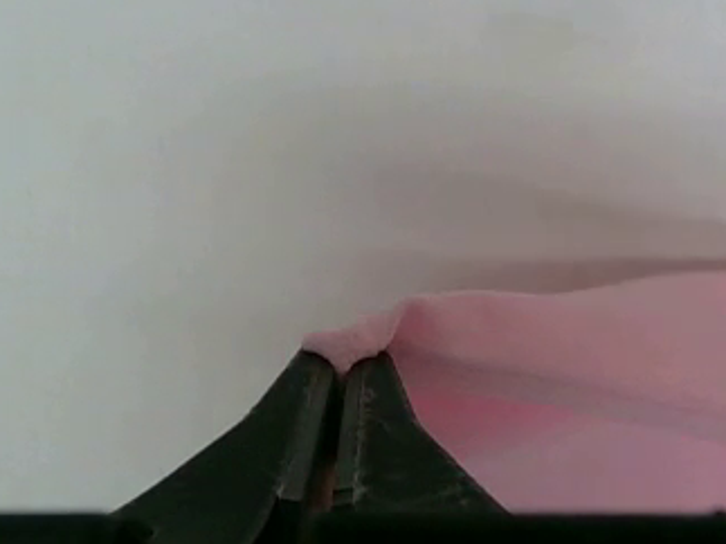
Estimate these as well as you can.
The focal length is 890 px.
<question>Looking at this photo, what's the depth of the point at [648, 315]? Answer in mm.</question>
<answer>Roughly 231 millimetres from the viewpoint.</answer>
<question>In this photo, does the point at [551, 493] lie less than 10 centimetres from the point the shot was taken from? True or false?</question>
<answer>False</answer>
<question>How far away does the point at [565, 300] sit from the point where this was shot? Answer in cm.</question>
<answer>About 23.4 centimetres from the camera.</answer>
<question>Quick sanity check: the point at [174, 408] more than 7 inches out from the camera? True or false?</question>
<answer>True</answer>
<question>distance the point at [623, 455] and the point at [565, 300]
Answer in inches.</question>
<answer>Somewhere around 1.9 inches.</answer>
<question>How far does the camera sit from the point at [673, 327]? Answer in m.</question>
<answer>Roughly 0.230 metres.</answer>
